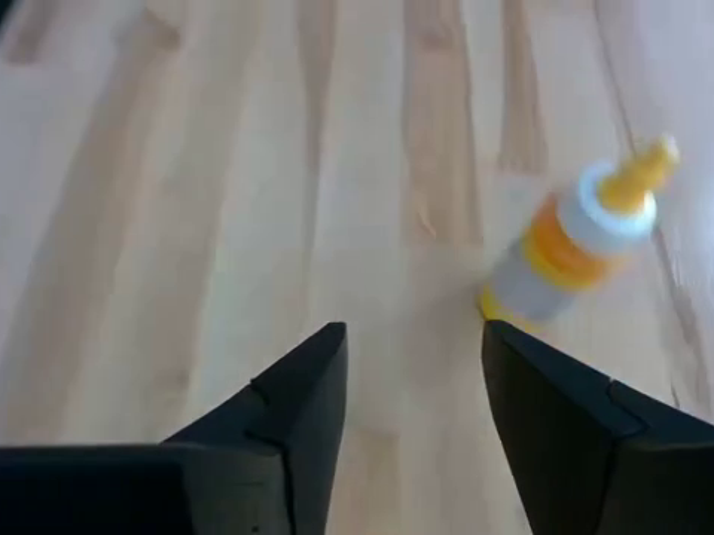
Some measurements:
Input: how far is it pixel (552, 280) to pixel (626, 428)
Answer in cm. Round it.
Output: 12 cm
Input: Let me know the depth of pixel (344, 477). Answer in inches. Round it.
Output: 8 in
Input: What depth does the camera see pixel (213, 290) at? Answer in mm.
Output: 226 mm
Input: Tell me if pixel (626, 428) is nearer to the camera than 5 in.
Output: yes
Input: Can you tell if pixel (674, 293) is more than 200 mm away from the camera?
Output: yes
